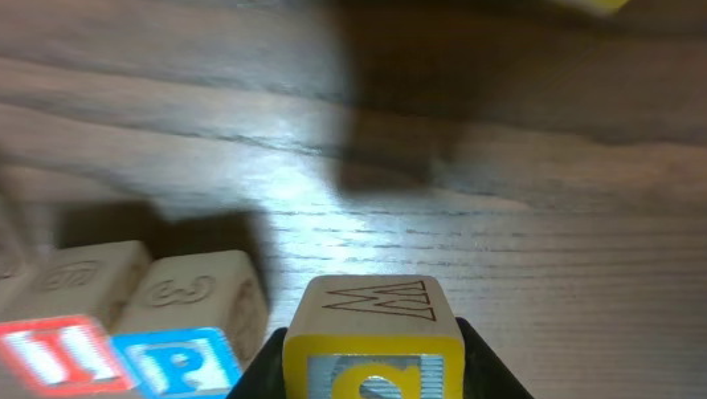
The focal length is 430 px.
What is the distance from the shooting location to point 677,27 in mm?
92

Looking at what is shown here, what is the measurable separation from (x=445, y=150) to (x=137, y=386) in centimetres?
10.5

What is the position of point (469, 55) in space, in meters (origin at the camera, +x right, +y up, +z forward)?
(0.026, 0.033, 0.098)

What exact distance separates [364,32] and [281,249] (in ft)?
0.218

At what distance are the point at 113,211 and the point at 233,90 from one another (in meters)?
0.054

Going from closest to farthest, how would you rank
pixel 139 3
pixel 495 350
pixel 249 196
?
pixel 139 3 → pixel 249 196 → pixel 495 350

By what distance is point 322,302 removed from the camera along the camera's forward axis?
3.55 inches

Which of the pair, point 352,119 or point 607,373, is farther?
point 607,373

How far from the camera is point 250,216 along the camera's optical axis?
12.3 cm

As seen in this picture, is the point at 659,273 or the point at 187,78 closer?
the point at 187,78

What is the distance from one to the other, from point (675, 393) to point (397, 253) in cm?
12.7

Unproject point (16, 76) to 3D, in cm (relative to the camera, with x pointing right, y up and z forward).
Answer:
(-8.1, 3.0, 10.4)

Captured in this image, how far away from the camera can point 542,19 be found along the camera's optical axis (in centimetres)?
9.3

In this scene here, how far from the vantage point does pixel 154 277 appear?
0.408ft

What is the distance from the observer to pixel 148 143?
0.112 m

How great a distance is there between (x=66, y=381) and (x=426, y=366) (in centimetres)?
10.2

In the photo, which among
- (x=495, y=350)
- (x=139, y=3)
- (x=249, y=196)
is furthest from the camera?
(x=495, y=350)

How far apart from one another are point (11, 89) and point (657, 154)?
163 millimetres

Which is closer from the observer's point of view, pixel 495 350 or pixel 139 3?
pixel 139 3

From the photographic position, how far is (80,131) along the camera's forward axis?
11.1cm

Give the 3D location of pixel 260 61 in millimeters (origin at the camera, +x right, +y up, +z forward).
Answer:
(-22, 32, 100)

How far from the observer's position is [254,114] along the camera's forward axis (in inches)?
4.21

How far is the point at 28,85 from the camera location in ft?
0.344
